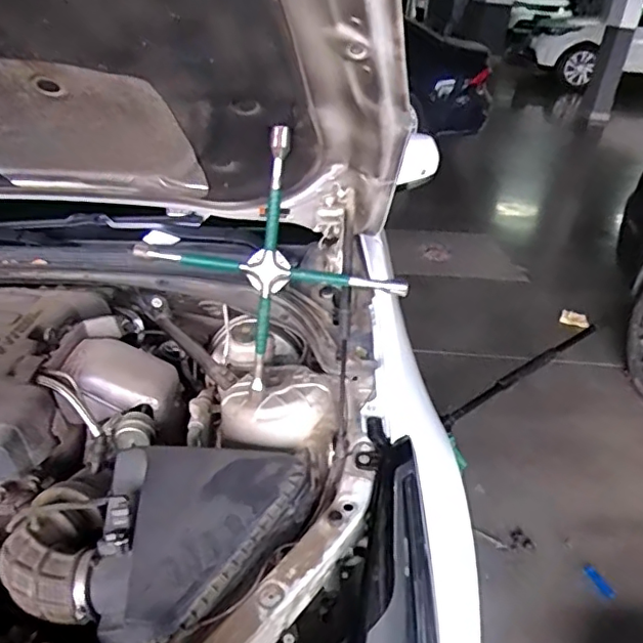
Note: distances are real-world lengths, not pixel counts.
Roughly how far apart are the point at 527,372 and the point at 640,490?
0.67m

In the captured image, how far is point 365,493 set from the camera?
2.941ft

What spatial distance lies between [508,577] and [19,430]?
1526 mm

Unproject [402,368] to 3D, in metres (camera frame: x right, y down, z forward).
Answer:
(0.157, 0.090, 1.124)

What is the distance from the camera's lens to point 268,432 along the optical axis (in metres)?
0.99

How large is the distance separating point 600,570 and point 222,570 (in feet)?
4.90

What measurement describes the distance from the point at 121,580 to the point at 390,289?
1.891 feet

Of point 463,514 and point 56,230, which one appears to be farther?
point 56,230

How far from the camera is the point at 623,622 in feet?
5.61

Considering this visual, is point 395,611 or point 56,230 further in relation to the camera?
point 56,230

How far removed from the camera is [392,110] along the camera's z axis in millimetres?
749

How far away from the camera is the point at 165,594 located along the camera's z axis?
755 mm

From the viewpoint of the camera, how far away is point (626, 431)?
2225 mm

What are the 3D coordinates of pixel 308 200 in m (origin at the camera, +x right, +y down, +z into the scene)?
(-0.026, -0.240, 1.143)

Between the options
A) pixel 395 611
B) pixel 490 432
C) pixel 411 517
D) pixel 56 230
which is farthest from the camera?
pixel 490 432

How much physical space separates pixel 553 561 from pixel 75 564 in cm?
157.9

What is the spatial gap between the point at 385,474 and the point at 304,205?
54.6 centimetres

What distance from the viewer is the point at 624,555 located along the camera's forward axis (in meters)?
1.87

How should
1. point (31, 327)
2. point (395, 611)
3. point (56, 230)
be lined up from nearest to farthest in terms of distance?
1. point (395, 611)
2. point (31, 327)
3. point (56, 230)

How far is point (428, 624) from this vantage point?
2.463ft

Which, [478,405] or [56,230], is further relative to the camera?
[478,405]

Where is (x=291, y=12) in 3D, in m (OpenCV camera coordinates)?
(-0.032, -0.328, 0.611)

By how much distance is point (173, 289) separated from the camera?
1.32 m
